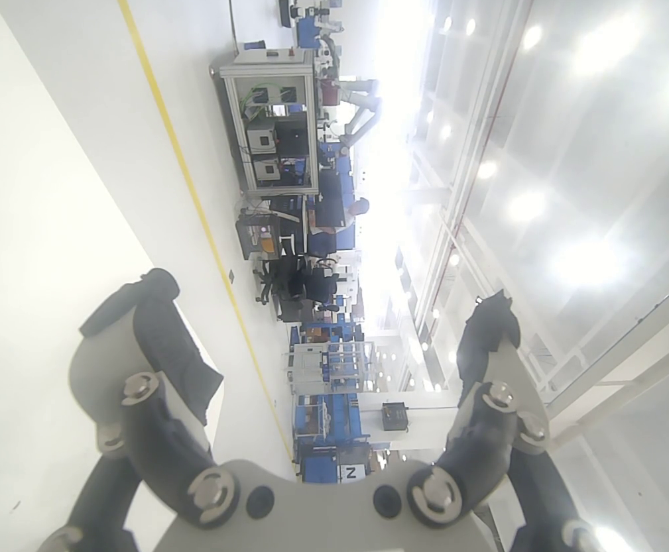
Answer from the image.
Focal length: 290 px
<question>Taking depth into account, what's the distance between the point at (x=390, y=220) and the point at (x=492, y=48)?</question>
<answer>approx. 3.167 m</answer>
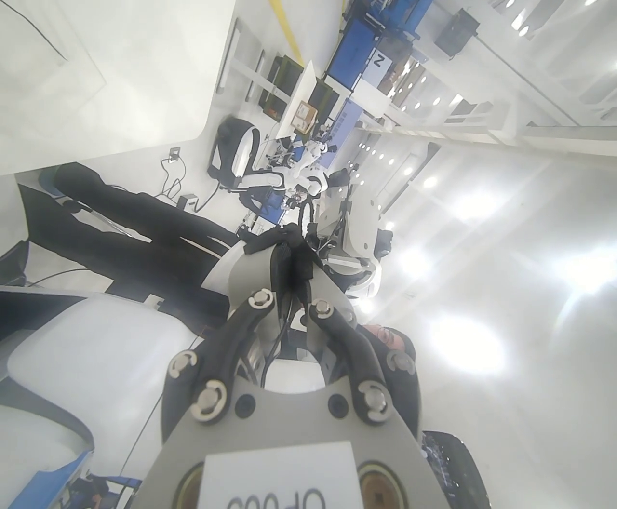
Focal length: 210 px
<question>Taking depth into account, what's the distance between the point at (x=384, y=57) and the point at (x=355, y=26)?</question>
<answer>approx. 0.909 m</answer>
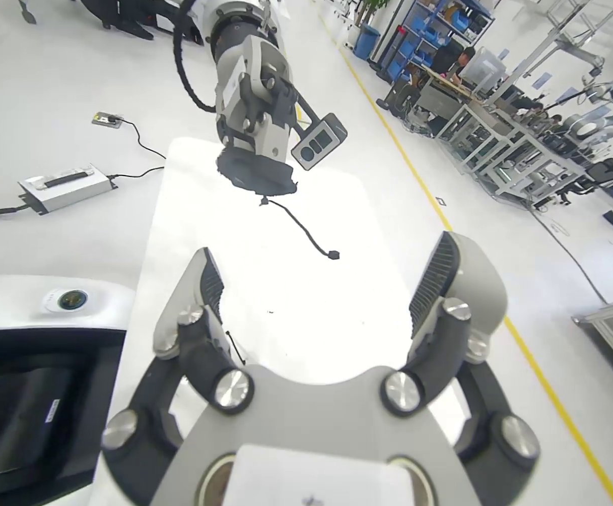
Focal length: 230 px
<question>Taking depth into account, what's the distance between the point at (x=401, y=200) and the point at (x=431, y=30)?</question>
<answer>approx. 3.897 m</answer>
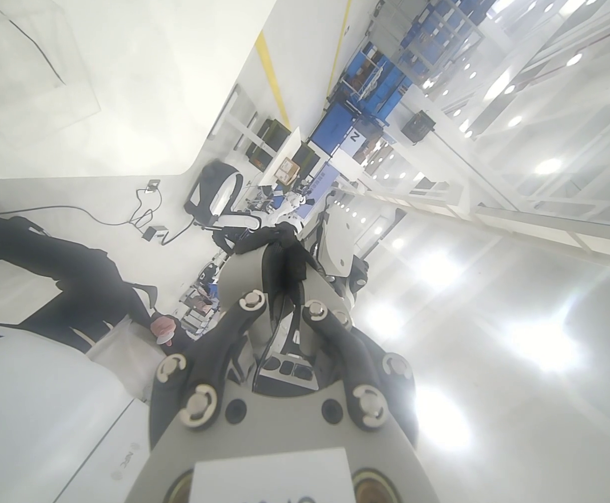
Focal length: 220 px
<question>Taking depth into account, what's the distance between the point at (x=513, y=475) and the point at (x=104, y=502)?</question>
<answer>approx. 5.817 m</answer>
